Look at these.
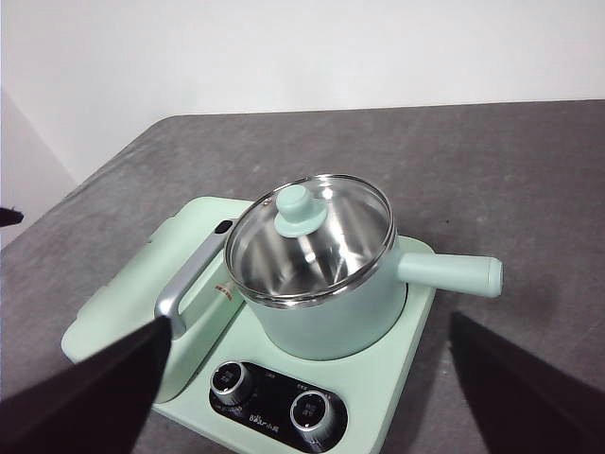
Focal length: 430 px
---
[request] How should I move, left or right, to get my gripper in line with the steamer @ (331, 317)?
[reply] Right
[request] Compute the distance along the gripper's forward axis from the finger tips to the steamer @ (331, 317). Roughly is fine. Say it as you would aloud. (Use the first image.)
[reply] Nineteen centimetres
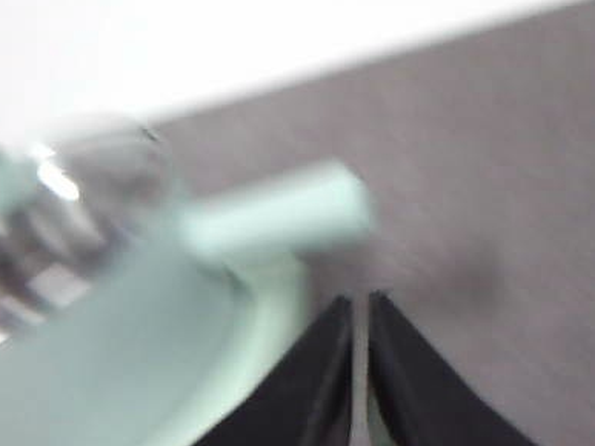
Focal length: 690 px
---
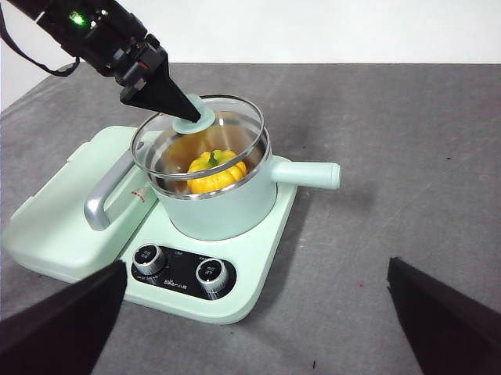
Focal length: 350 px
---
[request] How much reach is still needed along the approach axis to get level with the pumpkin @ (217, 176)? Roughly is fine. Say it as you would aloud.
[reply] Twenty-seven centimetres
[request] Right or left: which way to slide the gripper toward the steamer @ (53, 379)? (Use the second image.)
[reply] Left
